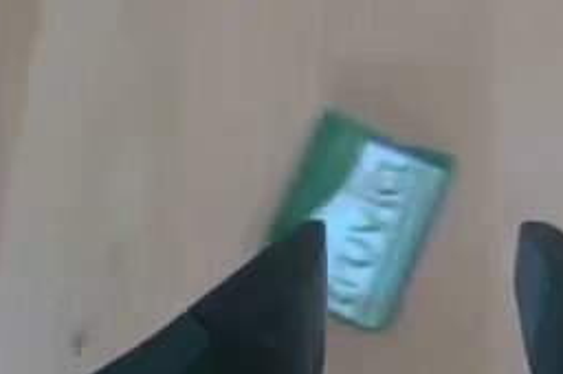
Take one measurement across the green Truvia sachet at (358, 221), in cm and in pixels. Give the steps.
Actual size: about 3.9 cm
Edges: (288, 192), (420, 248)
Apparent size = sqrt((420 - 288)^2 + (248 - 192)^2) = 143 px
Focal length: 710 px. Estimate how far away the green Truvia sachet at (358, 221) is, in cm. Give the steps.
Distance = focal length * actual size / apparent size = 710 * 3.9 / 143 = 19.4 cm
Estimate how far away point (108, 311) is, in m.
0.201
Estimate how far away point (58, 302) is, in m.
0.203
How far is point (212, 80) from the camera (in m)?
0.210
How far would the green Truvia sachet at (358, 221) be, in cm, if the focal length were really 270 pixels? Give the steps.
Distance = focal length * actual size / apparent size = 270 * 3.9 / 143 = 7.4 cm
